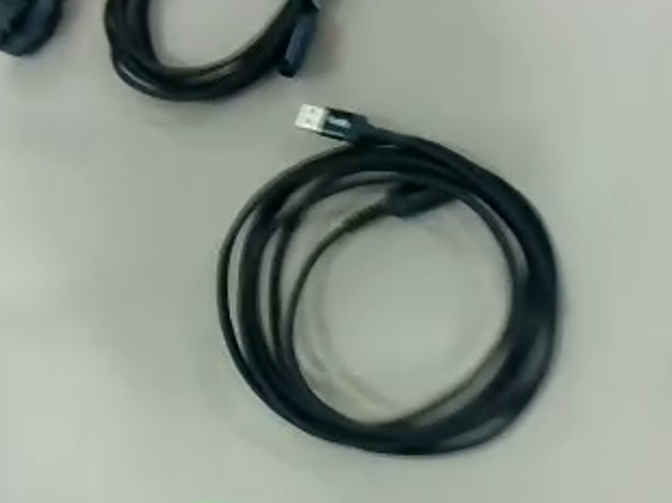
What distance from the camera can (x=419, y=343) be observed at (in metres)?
0.360

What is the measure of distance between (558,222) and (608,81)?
0.246 ft

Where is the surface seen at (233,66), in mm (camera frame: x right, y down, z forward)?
(-56, -98, 406)

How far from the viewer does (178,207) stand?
415mm

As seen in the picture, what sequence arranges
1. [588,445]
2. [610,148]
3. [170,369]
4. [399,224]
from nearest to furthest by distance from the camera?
[588,445], [610,148], [399,224], [170,369]

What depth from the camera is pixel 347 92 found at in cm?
39.7

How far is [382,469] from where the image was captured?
35.4cm

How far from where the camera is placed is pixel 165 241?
413 mm

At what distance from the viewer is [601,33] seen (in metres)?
0.361

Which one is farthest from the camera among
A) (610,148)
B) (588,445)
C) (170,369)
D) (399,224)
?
(170,369)

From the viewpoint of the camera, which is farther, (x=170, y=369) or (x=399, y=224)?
(x=170, y=369)

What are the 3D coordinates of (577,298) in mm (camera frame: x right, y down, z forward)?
(109, 21, 342)

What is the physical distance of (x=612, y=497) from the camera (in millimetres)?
320

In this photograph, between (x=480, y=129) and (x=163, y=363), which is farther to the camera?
(x=163, y=363)

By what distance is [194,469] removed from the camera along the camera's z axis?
15.12 inches

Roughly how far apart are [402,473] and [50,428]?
0.203 meters

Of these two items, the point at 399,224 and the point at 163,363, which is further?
the point at 163,363

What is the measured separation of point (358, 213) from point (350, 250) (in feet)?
0.064

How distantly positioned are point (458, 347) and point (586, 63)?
0.497 ft

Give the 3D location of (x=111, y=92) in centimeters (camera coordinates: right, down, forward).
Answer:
(-13.4, -9.4, 44.5)

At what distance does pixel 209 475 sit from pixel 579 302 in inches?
7.90

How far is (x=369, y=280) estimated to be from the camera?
0.374 meters

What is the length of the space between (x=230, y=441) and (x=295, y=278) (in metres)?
0.087
